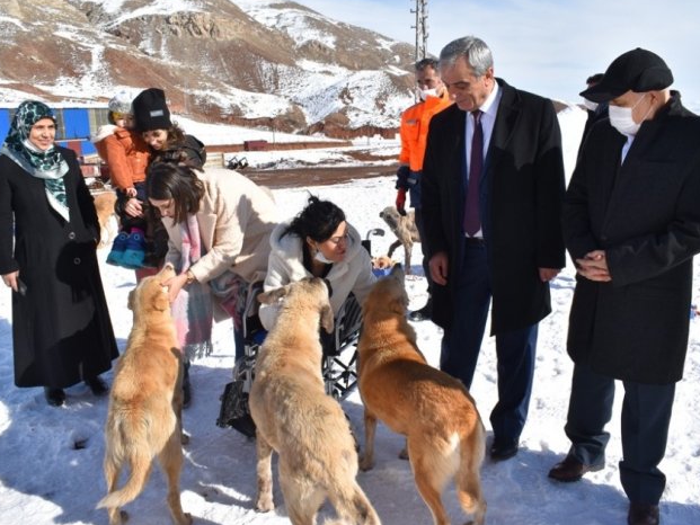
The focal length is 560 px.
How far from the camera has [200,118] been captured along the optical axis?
56563mm

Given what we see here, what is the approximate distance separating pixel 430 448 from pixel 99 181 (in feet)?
68.7

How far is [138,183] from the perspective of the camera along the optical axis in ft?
15.7

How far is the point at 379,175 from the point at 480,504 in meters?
19.2

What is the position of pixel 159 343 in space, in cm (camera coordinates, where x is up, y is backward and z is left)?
(-54, -370, 127)

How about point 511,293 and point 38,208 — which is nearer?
point 511,293

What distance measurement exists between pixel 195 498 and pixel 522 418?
7.12 feet

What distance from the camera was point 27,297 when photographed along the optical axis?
4.48 m

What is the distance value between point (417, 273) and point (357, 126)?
45391mm

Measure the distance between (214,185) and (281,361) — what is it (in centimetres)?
150

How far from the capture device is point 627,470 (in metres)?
3.06

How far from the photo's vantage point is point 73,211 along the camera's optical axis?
4582 mm

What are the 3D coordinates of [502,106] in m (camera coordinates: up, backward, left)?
(0.92, -3.29, -0.89)

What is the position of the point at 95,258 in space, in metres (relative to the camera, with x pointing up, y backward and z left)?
(0.03, -4.80, 2.20)

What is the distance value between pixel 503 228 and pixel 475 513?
160cm

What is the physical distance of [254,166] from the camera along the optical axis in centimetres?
2802

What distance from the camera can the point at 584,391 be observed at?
3.36 metres

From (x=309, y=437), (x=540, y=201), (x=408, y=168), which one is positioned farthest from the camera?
(x=408, y=168)

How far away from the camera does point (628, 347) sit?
2.89 meters

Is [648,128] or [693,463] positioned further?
[693,463]

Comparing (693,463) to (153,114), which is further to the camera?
(153,114)

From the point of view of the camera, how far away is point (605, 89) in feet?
8.77

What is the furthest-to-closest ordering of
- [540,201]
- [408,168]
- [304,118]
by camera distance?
[304,118], [408,168], [540,201]
